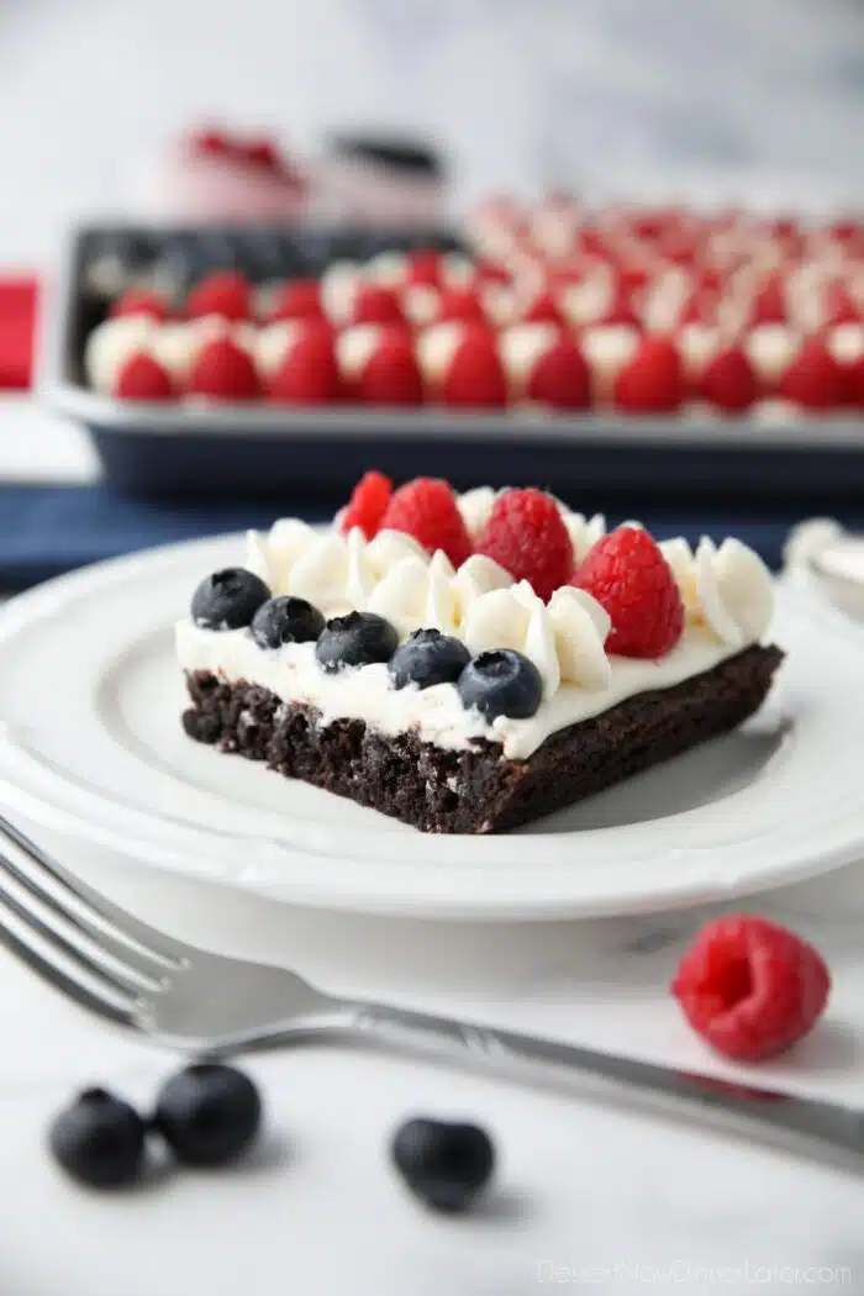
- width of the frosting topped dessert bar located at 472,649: 2.1 inches
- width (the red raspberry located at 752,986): 0.7 inches
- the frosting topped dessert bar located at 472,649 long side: 3.6 inches
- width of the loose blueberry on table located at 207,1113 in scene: 0.5 inches
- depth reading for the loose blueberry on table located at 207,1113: 11.6 inches
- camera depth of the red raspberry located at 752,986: 12.5 inches
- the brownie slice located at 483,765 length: 3.4 inches
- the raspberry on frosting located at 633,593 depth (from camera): 15.4 inches
